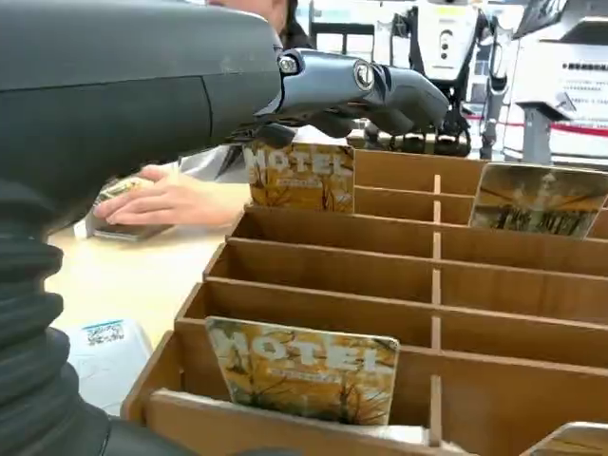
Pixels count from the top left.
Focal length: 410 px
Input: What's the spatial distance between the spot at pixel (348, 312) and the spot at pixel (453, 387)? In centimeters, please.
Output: ~5 cm
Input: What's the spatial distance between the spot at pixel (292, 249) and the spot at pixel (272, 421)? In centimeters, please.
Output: ~8 cm
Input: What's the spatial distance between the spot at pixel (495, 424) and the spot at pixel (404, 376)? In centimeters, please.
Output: ~4 cm
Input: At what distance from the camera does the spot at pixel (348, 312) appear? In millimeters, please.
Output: ~170 mm
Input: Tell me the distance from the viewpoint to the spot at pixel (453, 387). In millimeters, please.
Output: ~143 mm
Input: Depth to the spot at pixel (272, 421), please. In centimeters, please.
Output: ~14 cm
